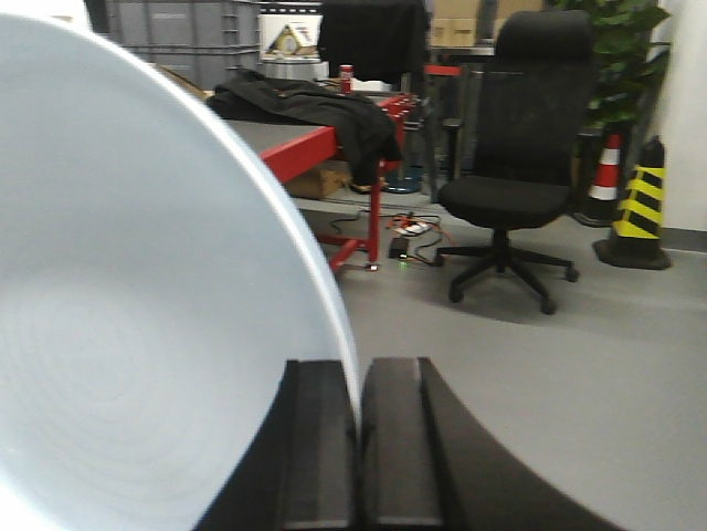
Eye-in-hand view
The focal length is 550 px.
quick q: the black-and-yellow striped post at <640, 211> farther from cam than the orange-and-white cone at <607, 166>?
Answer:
No
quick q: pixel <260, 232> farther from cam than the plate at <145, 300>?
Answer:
No
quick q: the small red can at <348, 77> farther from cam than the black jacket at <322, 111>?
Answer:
Yes
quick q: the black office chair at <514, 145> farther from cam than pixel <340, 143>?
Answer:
Yes
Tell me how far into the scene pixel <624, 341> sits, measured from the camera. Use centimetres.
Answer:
203.9
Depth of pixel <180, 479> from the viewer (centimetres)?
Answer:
15.1
